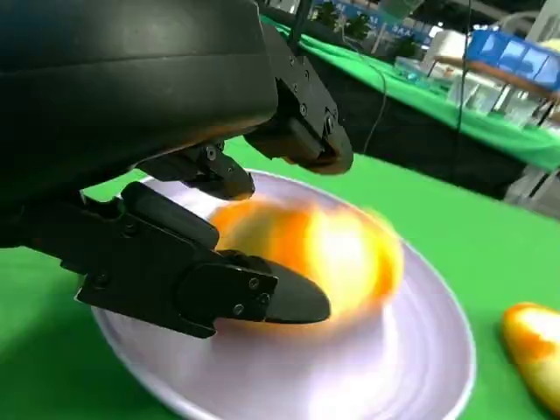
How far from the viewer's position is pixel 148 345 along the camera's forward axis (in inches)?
5.46

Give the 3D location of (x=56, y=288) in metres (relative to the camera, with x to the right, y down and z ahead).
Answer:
(-0.099, 0.034, 0.149)

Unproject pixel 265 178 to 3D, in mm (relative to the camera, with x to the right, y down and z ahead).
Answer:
(-15, -25, 264)

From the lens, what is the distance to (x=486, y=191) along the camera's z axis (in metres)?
0.840

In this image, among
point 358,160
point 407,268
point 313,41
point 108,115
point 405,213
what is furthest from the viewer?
point 313,41

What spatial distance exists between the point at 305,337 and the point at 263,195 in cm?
12.4

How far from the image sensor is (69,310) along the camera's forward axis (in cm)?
14.2

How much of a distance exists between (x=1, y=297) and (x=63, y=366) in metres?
0.043

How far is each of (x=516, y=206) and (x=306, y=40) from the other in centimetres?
64.6

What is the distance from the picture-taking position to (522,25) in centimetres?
432.9

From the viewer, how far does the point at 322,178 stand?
0.362m

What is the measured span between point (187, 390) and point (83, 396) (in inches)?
1.37

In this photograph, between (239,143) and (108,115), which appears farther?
(239,143)

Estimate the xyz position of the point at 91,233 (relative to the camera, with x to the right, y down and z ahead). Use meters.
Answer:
(-0.043, 0.005, 0.077)

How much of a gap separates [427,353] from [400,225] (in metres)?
0.158

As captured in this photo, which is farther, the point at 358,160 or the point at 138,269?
the point at 358,160

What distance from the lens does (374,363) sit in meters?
0.168

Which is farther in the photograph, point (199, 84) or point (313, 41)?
point (313, 41)

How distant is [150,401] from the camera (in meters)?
0.123

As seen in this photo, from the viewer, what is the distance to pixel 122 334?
120 mm

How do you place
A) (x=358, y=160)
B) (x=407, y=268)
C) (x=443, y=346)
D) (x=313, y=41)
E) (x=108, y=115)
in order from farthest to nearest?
(x=313, y=41) > (x=358, y=160) > (x=407, y=268) > (x=443, y=346) > (x=108, y=115)

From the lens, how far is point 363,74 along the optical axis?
74.1 centimetres

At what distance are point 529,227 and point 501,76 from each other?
0.521 m
